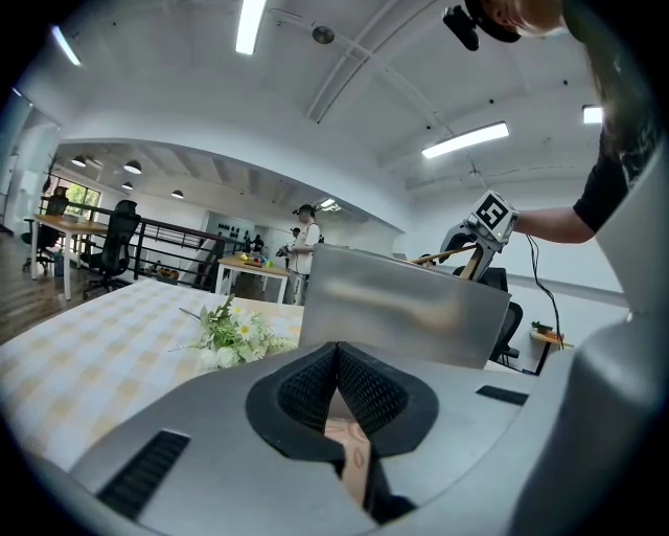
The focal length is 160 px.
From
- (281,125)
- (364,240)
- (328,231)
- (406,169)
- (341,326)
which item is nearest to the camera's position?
(341,326)

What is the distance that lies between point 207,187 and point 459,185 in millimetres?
7447

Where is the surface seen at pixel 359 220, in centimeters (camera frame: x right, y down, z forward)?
(88.3, -168.8, 565.3)

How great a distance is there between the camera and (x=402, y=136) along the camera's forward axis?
7.917ft

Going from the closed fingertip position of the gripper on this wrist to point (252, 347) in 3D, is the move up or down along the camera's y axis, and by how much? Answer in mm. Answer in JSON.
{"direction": "down", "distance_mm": 92}

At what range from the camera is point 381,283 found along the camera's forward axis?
0.169 meters

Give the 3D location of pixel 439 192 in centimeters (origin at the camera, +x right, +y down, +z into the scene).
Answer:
(259.5, -184.4, 330.8)

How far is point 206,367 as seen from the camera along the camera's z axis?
20.4cm

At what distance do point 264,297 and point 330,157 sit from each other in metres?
3.227

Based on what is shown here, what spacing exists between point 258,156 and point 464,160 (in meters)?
3.805

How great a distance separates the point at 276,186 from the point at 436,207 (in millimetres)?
5412

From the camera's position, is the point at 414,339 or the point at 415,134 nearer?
the point at 414,339

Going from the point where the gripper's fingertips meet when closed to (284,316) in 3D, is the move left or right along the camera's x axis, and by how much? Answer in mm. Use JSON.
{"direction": "left", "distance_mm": 193}

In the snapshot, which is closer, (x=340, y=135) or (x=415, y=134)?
(x=415, y=134)

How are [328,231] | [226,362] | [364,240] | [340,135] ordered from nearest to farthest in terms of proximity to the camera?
[226,362]
[340,135]
[364,240]
[328,231]

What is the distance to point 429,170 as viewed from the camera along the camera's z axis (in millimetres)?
2940

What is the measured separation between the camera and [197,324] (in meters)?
0.316

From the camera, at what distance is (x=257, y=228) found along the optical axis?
546.3 centimetres

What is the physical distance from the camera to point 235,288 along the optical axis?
11.036ft

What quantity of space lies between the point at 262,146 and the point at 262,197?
3.588 metres

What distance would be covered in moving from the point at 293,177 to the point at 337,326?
2.940 metres

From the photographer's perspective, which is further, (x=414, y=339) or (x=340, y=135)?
(x=340, y=135)

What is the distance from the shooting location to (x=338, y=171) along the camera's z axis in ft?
9.445

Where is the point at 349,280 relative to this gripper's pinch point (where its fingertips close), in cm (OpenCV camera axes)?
(0.8, -3.8, 6.0)

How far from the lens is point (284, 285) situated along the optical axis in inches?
74.38

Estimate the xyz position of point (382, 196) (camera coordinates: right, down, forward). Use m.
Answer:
(1.094, -1.629, 3.430)

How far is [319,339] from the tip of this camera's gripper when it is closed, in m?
0.079
